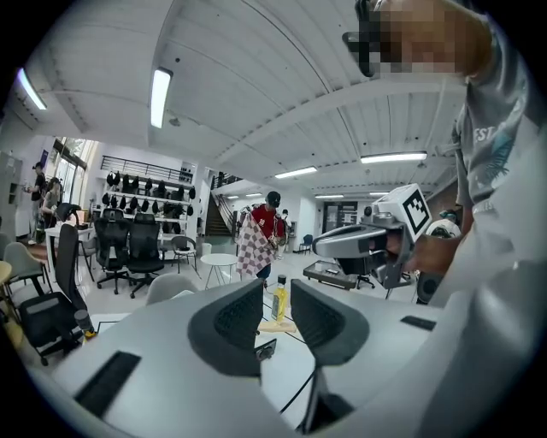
Need depth of the point at (171, 150) from the camera. Round it. Tell me briefly.
Roughly 2.6 metres from the viewpoint.

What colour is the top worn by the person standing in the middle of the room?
The person's top is red.

Please tell me the depth of the point at (308, 155) as seen from the camera. Round it. Tell me briefly.
About 3.0 metres.

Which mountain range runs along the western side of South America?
The Andes

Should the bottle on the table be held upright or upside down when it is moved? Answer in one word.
Upright

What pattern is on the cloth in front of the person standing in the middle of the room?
A checkered pattern

How far does the staircase at (214, 221) lie from the point of view of this shot? Round it. Answer in a sentence.
I'd say 5.3 metres.

what's the gap in depth from the point at (330, 108) to the point at (254, 138)
Round it. Answer in a sentence.
I'd say 1.0 metres.

